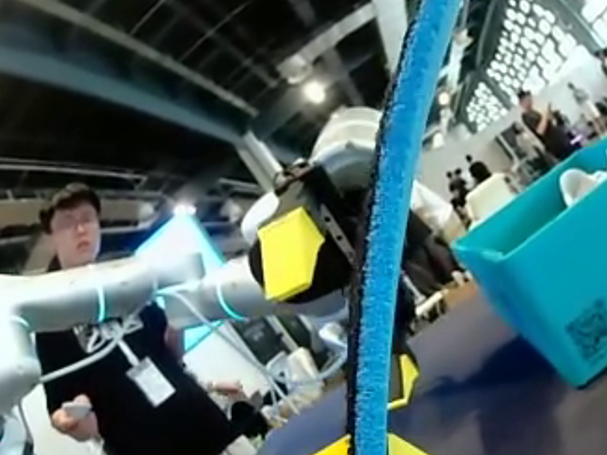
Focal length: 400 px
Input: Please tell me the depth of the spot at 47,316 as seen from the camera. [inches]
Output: Maybe 22 inches.
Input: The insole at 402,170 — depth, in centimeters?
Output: The depth is 7 centimeters.
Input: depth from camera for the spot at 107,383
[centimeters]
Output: Roughly 94 centimeters from the viewpoint.
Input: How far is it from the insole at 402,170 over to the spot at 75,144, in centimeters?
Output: ~622 centimeters
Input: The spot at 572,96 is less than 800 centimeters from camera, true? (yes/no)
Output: Yes.
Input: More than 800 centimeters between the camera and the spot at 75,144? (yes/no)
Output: No.
